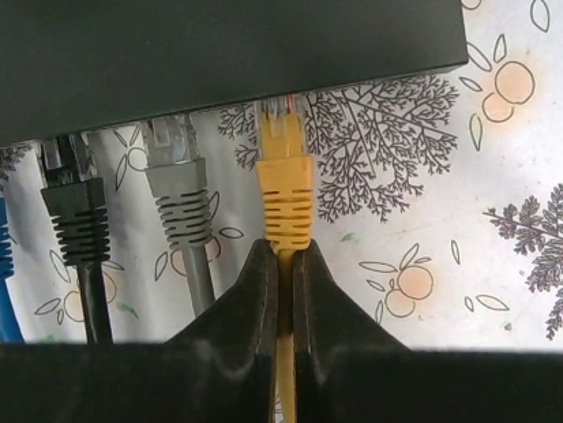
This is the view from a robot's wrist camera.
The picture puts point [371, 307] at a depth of 15.4 cm.
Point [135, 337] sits 16.7 cm from the camera.
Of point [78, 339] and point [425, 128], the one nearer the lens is point [425, 128].
